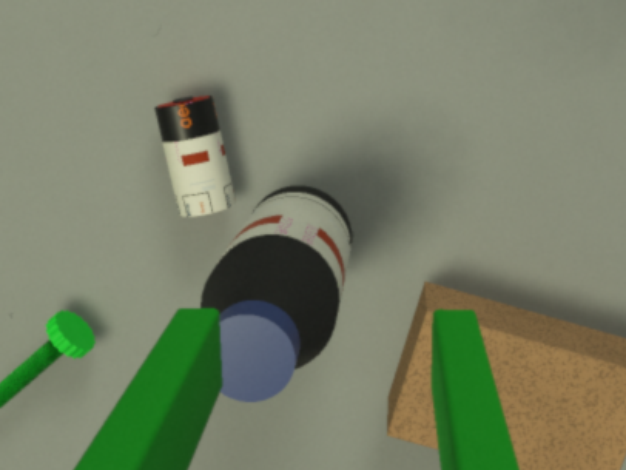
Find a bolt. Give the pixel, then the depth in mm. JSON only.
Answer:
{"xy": [62, 341], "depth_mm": 414}

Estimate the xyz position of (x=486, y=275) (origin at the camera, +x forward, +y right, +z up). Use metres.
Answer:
(0.410, 0.083, -0.019)

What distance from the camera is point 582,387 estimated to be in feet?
1.236

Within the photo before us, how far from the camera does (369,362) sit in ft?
1.404

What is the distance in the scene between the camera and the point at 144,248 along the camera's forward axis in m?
0.423

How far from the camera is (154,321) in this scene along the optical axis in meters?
0.433

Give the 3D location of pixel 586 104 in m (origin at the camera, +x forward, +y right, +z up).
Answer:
(0.383, 0.124, 0.059)

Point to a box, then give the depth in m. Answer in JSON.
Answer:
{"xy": [541, 386], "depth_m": 0.378}

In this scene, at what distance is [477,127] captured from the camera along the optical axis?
391 millimetres

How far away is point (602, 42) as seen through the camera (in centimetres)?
37.5

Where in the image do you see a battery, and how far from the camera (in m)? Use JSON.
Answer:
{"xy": [195, 156], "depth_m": 0.382}

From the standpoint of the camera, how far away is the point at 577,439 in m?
0.384

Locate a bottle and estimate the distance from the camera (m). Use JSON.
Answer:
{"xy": [279, 290], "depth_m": 0.296}

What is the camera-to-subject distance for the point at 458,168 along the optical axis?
1.303 ft
